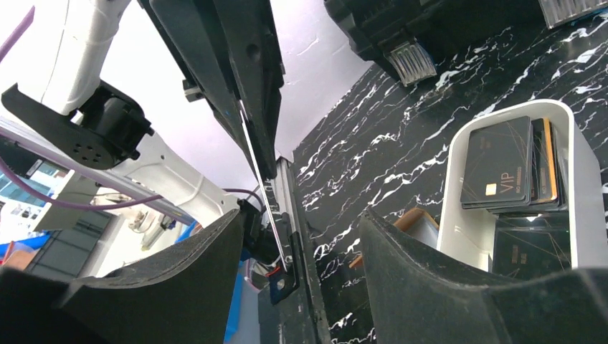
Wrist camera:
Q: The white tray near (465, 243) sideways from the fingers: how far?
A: 6.2 in right.
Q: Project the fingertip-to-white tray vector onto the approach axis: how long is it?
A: 2.2 in.
